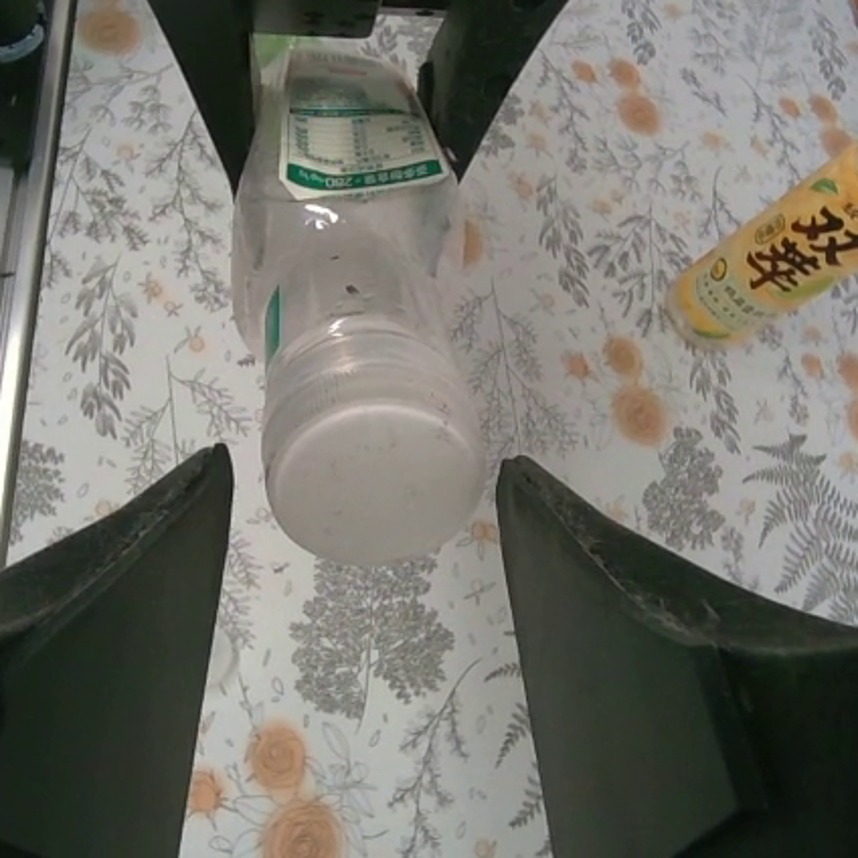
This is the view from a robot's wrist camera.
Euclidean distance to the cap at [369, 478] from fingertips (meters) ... 0.01
